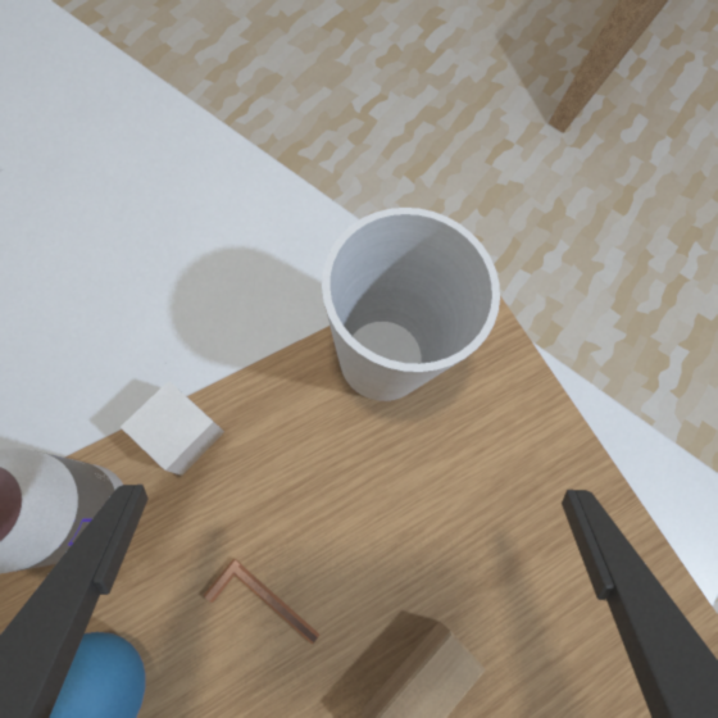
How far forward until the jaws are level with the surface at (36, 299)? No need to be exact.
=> ~16 centimetres.
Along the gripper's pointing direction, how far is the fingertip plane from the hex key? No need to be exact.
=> ~4 centimetres.
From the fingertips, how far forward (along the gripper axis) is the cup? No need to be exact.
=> ~14 centimetres.
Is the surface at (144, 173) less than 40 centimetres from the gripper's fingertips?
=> Yes.
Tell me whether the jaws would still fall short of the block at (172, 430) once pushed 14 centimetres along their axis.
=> No.
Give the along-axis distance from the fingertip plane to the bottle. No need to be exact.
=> ~3 centimetres.
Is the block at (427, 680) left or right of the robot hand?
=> Right.
